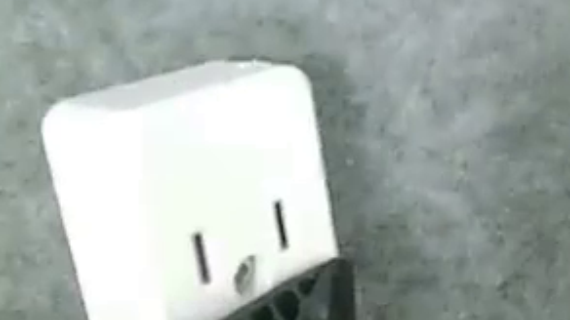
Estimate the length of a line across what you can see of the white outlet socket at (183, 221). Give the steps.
Real size ≈ 3.4 cm
Endpoints: (71, 250), (326, 185)
Size in pixels = √((326 - 71)² + (250 - 185)²) = 263 px
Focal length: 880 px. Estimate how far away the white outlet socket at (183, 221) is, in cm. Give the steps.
Depth = focal length × real size / size in pixels = 880 × 3.4 / 263 = 11.4 cm
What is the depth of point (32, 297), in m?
0.120
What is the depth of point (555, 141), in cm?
14.2
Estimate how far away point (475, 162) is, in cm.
13.8
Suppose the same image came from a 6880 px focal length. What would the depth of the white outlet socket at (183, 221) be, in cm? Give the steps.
Depth = focal length × real size / size in pixels = 6880 × 3.4 / 263 = 88.9 cm
